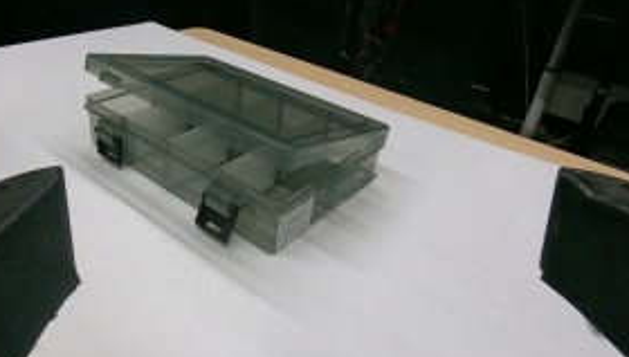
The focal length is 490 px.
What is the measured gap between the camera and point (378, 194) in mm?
377

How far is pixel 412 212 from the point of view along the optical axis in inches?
14.25

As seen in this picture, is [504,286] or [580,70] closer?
[504,286]

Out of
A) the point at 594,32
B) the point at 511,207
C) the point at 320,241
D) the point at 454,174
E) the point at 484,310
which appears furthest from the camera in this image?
the point at 594,32

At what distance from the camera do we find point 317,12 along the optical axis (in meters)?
1.761

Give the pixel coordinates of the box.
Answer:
(232, 147)

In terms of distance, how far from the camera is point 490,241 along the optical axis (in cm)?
34.6

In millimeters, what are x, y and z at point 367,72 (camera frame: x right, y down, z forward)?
(221, -454, 2105)

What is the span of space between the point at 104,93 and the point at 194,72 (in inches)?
3.06

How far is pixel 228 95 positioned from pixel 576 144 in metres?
0.983

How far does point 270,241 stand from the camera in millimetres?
295

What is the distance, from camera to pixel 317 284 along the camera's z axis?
0.286 m

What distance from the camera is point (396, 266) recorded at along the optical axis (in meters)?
0.309

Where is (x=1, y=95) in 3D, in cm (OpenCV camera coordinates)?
(-29.9, -7.9, 43.2)

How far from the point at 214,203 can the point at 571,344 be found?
21.0 cm

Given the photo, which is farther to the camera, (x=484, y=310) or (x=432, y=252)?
(x=432, y=252)

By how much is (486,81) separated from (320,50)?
0.648 meters

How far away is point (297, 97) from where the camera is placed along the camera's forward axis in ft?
1.321
